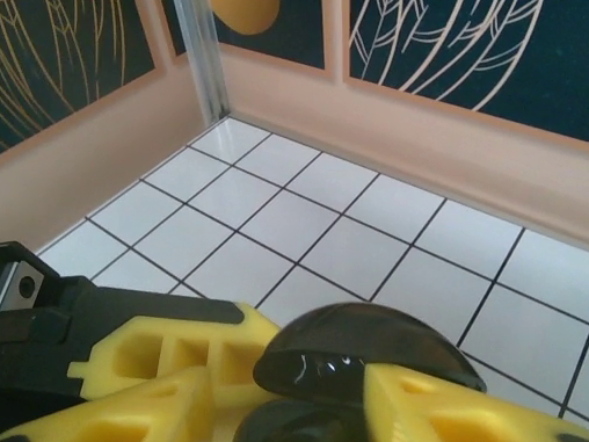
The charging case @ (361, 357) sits 8.7cm from the camera.
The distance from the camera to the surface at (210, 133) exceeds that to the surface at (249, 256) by 20.2cm.
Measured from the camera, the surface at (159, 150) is 75.2cm away.
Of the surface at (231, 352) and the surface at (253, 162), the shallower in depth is the surface at (231, 352).
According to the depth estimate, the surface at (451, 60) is 53.5cm from the camera.
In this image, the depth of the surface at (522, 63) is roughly 48.8cm.
